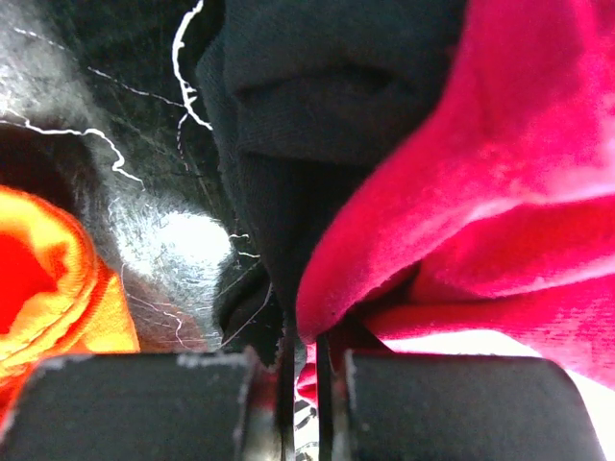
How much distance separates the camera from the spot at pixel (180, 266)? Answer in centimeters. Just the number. 12.6
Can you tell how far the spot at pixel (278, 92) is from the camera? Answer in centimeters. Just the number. 7.4
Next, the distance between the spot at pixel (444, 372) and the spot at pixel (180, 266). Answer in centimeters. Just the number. 10.9
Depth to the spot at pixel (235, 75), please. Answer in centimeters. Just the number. 7.3
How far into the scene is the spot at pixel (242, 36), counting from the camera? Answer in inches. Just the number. 2.7
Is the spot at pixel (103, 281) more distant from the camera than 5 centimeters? yes
